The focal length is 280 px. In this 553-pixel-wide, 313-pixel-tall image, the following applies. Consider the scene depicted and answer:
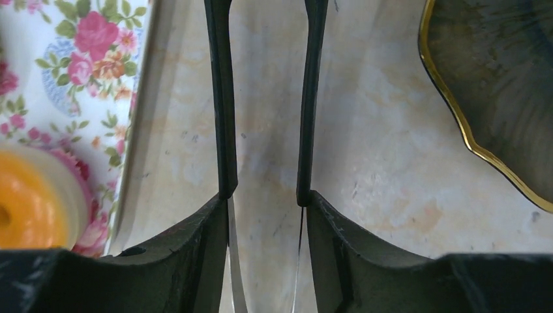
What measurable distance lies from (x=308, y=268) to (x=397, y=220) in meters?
0.059

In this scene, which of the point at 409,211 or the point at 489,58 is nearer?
the point at 489,58

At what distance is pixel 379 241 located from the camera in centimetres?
8.6

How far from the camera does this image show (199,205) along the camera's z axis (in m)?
0.169

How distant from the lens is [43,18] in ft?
0.518

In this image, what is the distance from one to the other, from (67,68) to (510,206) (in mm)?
261

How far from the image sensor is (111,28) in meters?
0.156

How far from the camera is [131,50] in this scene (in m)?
0.157

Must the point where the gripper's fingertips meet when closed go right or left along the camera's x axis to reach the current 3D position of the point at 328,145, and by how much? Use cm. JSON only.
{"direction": "right", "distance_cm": 3.3}

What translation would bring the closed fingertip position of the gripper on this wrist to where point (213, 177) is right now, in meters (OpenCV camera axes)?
(-0.033, -0.010, 0.017)

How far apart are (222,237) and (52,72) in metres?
0.143

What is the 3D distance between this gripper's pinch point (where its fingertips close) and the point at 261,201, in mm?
18

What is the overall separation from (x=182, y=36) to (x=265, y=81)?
0.052 m

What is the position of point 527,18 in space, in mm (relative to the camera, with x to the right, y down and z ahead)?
(120, -67, 134)

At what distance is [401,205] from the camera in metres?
0.158

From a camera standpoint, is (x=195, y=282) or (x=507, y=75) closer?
(x=195, y=282)

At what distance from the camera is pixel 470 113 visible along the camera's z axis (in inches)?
4.50

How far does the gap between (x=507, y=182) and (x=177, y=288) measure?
17.3 cm

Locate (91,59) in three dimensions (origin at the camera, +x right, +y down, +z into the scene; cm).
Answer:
(-10.6, -5.6, 15.9)

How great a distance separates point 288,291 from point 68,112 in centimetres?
16.9

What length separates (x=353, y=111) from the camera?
154 mm

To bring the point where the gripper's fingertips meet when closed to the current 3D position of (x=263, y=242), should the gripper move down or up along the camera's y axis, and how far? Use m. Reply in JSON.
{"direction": "down", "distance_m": 0.030}

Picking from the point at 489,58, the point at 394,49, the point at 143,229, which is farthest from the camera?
the point at 143,229

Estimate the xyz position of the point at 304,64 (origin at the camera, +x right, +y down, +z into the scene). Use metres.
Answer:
(0.015, -0.050, 0.152)

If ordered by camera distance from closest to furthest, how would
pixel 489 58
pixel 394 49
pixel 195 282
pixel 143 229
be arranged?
pixel 195 282
pixel 489 58
pixel 394 49
pixel 143 229

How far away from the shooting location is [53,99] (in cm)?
16.4

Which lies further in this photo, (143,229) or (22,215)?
(143,229)
